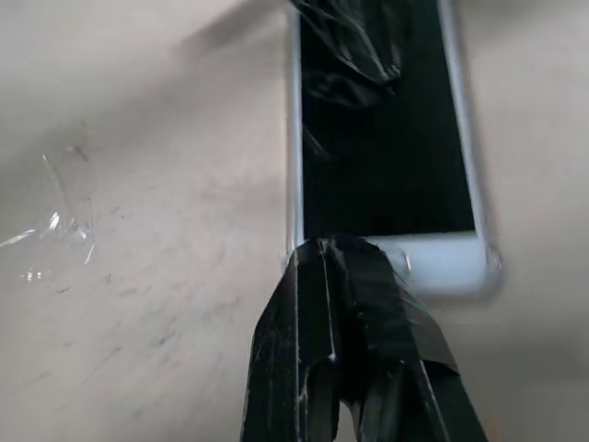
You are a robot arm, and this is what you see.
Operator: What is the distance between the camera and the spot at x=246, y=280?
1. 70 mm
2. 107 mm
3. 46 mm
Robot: 2
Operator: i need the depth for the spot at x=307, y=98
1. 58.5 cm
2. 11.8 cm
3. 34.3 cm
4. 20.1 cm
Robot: 2
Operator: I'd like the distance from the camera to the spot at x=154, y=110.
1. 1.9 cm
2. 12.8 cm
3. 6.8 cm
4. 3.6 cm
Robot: 2
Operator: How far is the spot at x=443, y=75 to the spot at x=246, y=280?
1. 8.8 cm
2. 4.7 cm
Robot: 1
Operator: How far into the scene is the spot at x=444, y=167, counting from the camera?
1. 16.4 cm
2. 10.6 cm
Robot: 2
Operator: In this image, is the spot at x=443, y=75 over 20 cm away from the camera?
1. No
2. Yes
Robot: 1
